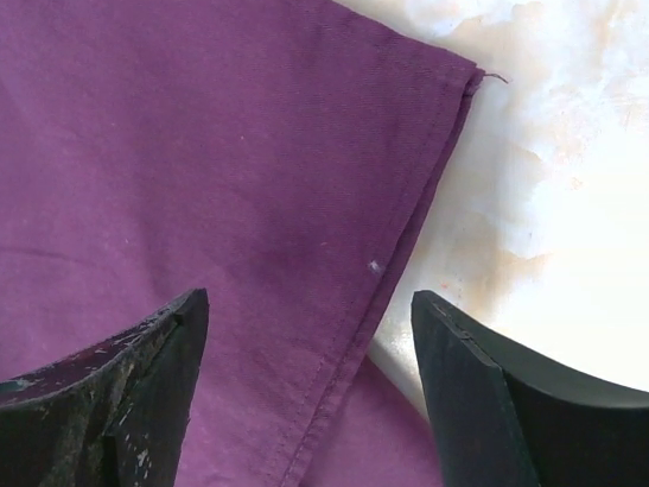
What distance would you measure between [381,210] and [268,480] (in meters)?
0.134

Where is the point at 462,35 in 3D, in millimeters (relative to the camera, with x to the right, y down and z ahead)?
(41, -62, 136)

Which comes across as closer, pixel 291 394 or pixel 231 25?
pixel 231 25

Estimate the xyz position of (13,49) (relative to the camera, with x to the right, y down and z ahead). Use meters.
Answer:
(-0.130, -0.081, 0.190)

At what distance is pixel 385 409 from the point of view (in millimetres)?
178

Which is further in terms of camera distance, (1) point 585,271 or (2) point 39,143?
(2) point 39,143

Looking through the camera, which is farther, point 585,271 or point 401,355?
point 401,355

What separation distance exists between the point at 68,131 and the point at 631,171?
0.206m

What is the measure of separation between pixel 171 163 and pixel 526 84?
128 mm

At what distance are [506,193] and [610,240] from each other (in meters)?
0.033

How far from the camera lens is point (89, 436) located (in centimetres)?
7.0

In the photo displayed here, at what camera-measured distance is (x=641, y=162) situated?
0.131 m

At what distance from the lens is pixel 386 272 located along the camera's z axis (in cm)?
16.1

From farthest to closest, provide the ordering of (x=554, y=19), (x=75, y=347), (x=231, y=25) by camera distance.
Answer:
(x=75, y=347) → (x=231, y=25) → (x=554, y=19)

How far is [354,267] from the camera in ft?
0.541

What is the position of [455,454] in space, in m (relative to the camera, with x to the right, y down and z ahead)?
(0.029, 0.047, 0.105)

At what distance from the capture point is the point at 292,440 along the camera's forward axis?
19.6 centimetres

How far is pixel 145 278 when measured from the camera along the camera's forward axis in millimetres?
199

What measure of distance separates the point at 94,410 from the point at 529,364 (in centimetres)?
7.5

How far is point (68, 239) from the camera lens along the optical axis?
0.207m

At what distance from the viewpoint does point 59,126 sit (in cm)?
19.2

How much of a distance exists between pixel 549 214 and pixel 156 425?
12.3 centimetres

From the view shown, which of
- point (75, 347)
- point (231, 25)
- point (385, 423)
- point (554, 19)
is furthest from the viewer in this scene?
point (75, 347)
